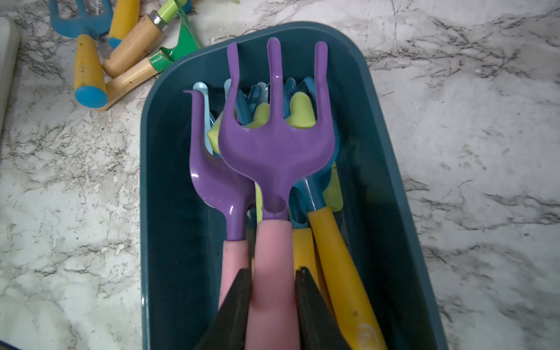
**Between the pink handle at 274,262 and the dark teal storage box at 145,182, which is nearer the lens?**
pink handle

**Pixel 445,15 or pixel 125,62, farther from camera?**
pixel 125,62

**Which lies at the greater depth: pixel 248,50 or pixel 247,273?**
pixel 248,50

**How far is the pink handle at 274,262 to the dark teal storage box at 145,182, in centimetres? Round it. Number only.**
11

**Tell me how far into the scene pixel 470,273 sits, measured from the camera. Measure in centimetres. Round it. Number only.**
15

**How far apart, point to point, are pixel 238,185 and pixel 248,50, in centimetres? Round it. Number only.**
10

